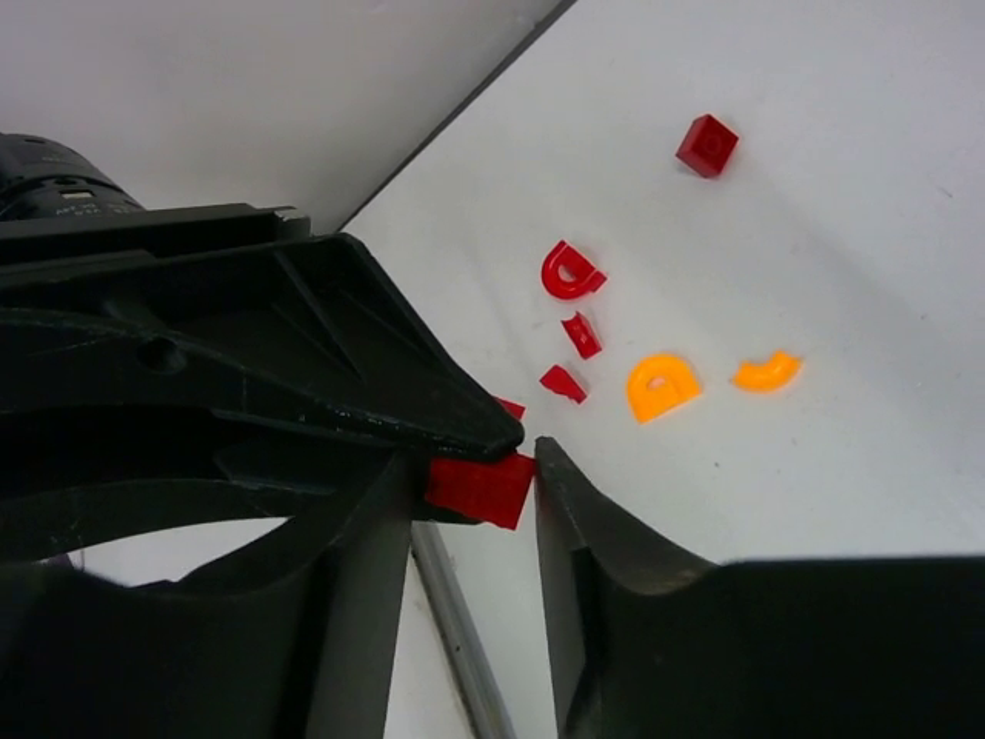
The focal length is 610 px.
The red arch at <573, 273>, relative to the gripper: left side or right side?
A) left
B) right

B) right

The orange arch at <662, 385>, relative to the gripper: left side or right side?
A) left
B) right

B) right

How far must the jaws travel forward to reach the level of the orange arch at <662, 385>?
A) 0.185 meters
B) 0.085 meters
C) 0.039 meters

A) 0.185 meters

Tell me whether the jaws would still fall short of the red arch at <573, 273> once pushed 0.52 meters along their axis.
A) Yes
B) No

B) No

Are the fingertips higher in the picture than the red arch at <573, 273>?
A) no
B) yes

A) no

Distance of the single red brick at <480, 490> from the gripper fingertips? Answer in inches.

0.4 inches.

